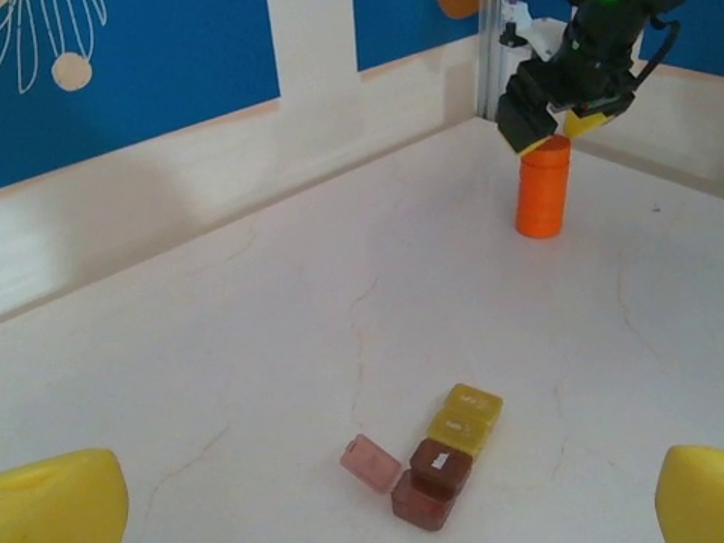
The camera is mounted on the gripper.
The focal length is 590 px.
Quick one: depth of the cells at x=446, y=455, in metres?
From the viewpoint of this photo, the cells at x=446, y=455 is 0.417m away.

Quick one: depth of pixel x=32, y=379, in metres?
From the viewpoint of this photo, pixel x=32, y=379 is 0.540m away.

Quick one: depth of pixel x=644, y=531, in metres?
From the viewpoint of this photo, pixel x=644, y=531 is 0.384m away.

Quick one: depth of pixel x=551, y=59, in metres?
From the viewpoint of this photo, pixel x=551, y=59 is 0.540m away.

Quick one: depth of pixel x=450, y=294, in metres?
From the viewpoint of this photo, pixel x=450, y=294 is 0.600m away.

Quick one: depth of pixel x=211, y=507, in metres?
From the viewpoint of this photo, pixel x=211, y=507 is 0.424m away.

